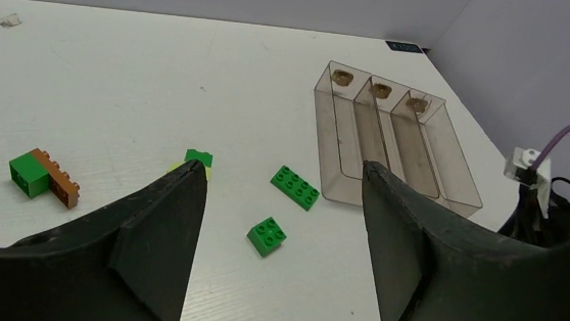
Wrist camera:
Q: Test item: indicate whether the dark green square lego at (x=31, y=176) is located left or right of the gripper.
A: left
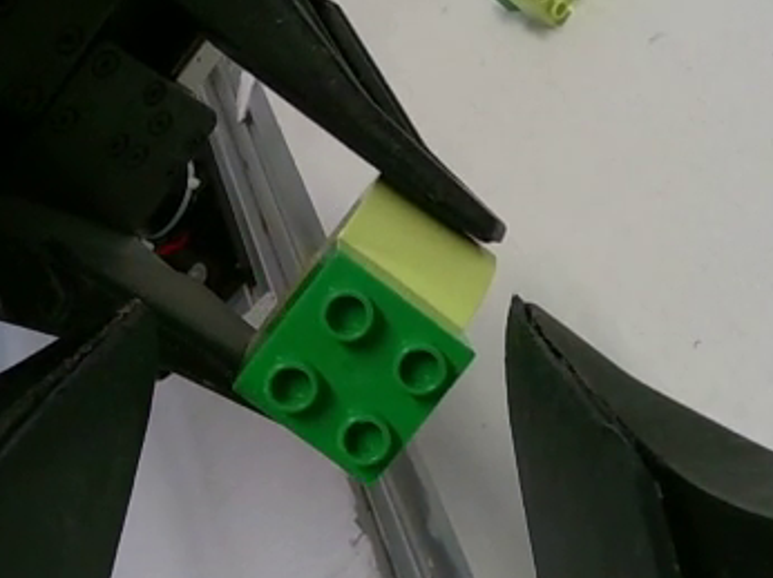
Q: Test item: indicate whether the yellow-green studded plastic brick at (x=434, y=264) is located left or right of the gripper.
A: right
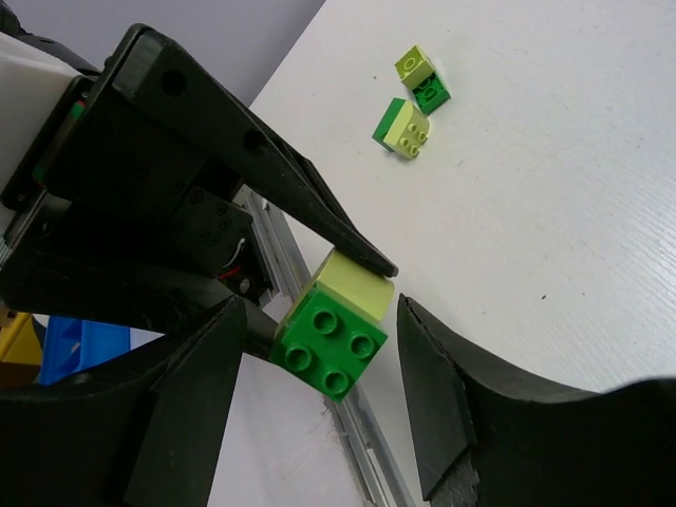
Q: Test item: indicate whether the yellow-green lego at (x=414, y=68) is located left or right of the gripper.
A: right
